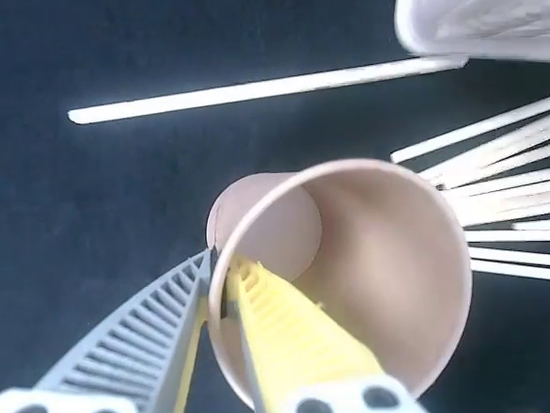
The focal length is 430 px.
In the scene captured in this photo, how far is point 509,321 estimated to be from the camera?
25.8 centimetres

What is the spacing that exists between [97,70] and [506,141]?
0.735 ft

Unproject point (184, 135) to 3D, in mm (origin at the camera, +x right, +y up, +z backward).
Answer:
(-50, 40, -235)

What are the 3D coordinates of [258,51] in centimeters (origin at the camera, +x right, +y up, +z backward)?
(-0.9, 8.2, -22.4)

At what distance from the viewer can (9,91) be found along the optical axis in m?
0.231

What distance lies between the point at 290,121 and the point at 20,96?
15.0cm

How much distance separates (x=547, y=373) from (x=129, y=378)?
0.894ft

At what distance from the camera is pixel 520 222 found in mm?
248

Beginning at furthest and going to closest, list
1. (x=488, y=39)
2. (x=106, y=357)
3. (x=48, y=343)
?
(x=48, y=343) → (x=488, y=39) → (x=106, y=357)

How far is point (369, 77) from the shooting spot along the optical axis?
0.227 metres

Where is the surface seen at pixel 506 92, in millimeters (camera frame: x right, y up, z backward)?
(122, 60, -231)

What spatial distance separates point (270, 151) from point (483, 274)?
0.463 feet

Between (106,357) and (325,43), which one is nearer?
(106,357)

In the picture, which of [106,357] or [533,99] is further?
[533,99]

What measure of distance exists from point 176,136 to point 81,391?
0.576ft

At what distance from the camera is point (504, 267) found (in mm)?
251

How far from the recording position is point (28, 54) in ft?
0.742

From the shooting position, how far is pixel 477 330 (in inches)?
10.19

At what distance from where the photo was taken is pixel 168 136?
23.6 centimetres

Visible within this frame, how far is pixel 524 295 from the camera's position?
0.254 meters

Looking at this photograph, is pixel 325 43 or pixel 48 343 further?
pixel 48 343

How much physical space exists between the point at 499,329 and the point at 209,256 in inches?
8.16

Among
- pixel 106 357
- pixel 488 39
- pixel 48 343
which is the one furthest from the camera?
pixel 48 343
